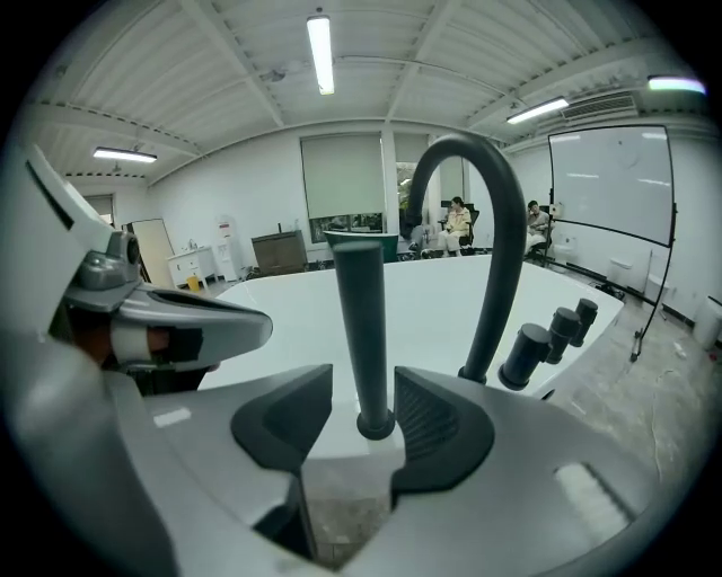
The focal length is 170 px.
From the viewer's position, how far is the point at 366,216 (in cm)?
323.0

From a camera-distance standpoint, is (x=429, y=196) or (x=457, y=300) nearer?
(x=457, y=300)

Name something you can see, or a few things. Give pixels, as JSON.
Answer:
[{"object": "black arched faucet", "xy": [496, 227]}, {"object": "dark rod", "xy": [363, 328]}]

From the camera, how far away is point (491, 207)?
10.126ft

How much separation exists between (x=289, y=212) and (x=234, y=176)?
1.387m

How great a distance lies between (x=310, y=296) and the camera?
769mm

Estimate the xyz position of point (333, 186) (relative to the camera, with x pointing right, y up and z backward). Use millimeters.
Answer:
(-547, 1842, -2903)

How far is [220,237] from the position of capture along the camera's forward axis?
8.668 feet

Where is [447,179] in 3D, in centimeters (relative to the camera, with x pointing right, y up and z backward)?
(172.0, 215.6, -295.7)

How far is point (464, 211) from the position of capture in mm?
2528

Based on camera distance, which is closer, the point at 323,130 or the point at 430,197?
the point at 323,130

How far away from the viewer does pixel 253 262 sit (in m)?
3.110

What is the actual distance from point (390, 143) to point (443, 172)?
1211mm

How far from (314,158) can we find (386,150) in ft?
4.374

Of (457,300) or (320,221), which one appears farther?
(320,221)

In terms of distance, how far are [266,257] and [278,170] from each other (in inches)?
64.50

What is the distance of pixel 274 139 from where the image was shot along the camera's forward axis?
7.738ft

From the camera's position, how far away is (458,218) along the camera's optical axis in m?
2.568
